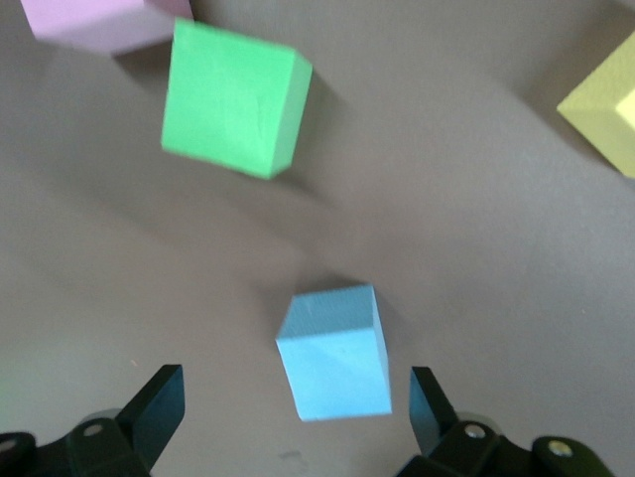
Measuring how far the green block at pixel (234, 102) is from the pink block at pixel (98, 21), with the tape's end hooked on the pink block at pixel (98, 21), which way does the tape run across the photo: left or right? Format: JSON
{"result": "right"}
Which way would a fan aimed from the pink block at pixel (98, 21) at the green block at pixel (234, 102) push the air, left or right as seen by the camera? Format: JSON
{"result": "right"}
